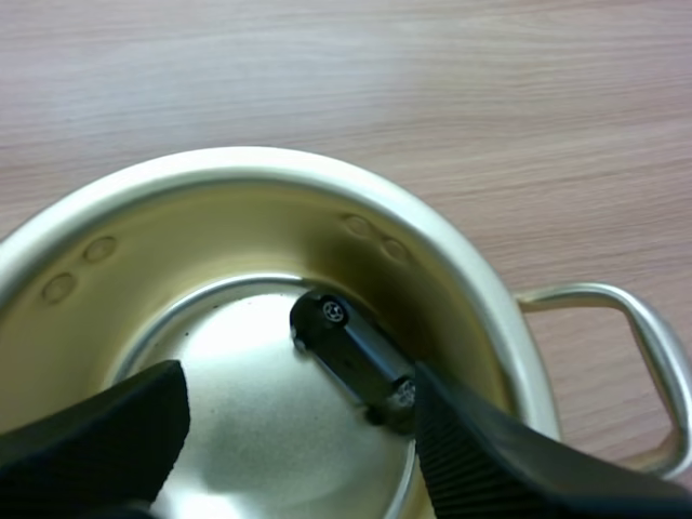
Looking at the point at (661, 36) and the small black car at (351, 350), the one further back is the point at (661, 36).
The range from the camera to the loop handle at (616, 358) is 191 mm.
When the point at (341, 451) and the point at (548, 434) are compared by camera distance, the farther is the point at (341, 451).
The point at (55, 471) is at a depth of 67 mm.
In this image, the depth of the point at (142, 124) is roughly 199 mm.
